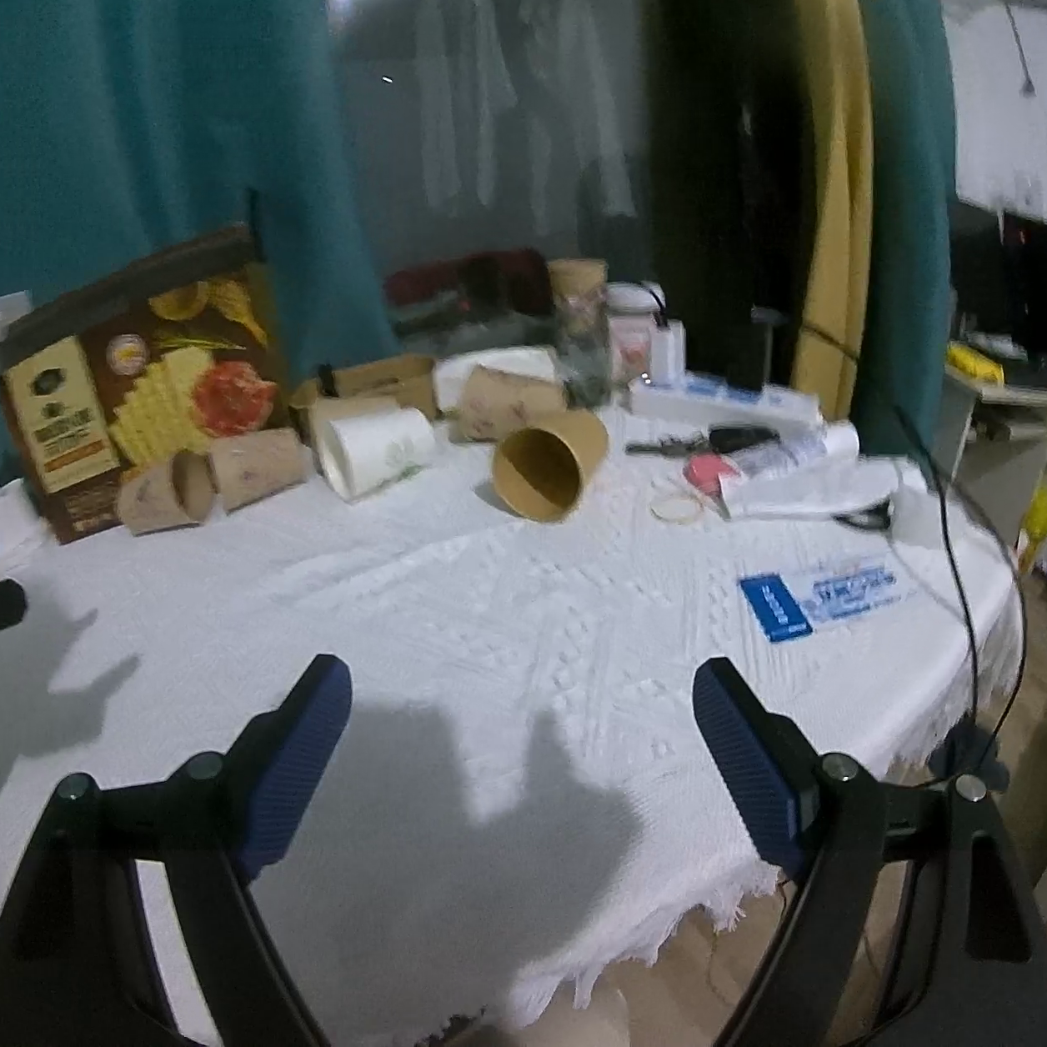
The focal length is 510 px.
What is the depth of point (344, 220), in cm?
45.8
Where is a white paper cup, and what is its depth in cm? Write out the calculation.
Location: (365, 450)
Opposite edges: (371, 414), (385, 485)
Apparent span = sqrt((385 - 371)^2 + (485 - 414)^2) = 72 px
True span: about 6.1 cm
Depth = focal length * true span / apparent span = 510 * 6.1 / 72 = 43.2 cm
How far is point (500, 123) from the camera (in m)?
0.83
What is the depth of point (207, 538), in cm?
40.2
